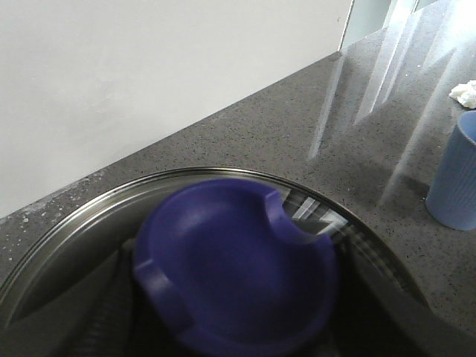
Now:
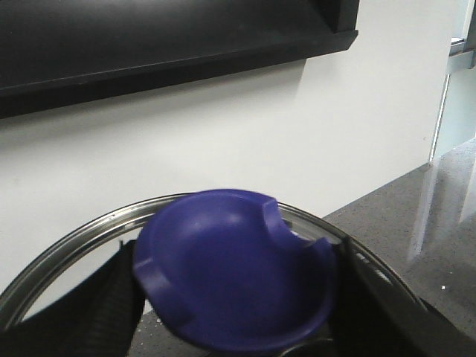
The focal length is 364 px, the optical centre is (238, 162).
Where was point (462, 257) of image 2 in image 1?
[369, 155]
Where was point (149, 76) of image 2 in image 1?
out of view
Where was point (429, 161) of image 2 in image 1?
[339, 49]
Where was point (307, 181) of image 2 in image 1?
[194, 62]
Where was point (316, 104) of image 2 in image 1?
out of view
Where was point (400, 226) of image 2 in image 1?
[305, 121]
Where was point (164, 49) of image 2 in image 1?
out of view
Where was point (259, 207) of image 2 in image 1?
moved
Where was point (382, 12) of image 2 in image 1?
out of view
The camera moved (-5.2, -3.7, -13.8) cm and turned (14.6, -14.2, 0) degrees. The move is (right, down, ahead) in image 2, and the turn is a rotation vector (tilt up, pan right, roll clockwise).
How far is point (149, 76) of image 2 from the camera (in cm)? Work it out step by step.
Same point in image 1: out of view, so can't triangulate
Estimated depth ≈ 31.6 cm
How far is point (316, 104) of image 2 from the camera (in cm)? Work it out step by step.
Same point in image 1: out of view, so can't triangulate
Estimated depth ≈ 54.2 cm
